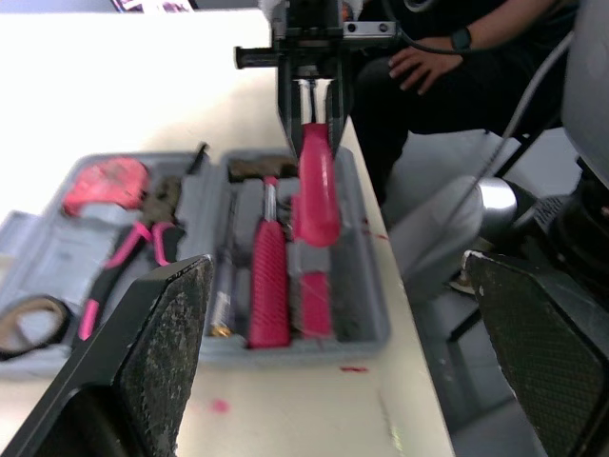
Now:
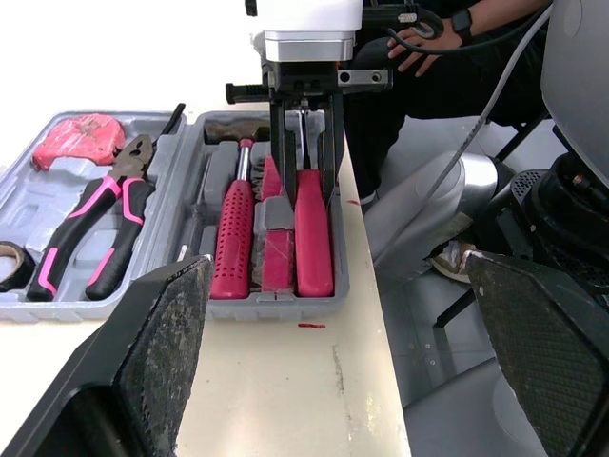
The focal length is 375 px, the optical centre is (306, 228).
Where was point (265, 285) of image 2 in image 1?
[307, 330]
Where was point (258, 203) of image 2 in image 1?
[289, 243]
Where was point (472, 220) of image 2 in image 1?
[492, 245]
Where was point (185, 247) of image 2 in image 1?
[221, 293]
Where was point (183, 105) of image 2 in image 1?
[204, 143]
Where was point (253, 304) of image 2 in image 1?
[296, 351]
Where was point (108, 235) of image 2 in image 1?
hidden
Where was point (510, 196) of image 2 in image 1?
[533, 223]
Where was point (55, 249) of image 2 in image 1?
[93, 301]
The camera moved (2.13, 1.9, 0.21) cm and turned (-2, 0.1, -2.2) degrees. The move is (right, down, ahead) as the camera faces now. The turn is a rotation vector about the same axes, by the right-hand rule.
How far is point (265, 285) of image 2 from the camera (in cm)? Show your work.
Same point in image 1: (307, 330)
Lens distortion: small
With the camera's turn undone = (307, 330) rotated by (2, -0.1, 2.2) degrees = (303, 316)
Parallax in x = 303 - 265 = 38 px
Pixels from centre = 303 - 306 = -3 px
Depth = (focal length * move right - pixels from centre * move ahead) / parallax = (375 * 2.13 - (-3) * 0.21) / 38 = (798.75 - (-0.63)) / 38 = 799.38 / 38 = 21.0 cm
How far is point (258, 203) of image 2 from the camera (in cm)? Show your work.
Same point in image 1: (289, 243)
Lens distortion: small
With the camera's turn undone = (289, 243) rotated by (2, -0.1, 2.2) degrees = (288, 229)
Parallax in x = 288 - 258 = 30 px
Pixels from centre = 288 - 306 = -18 px
Depth = (focal length * move right - pixels from centre * move ahead) / parallax = (375 * 2.13 - (-18) * 0.21) / 30 = (798.75 - (-3.78)) / 30 = 802.53 / 30 = 26.8 cm
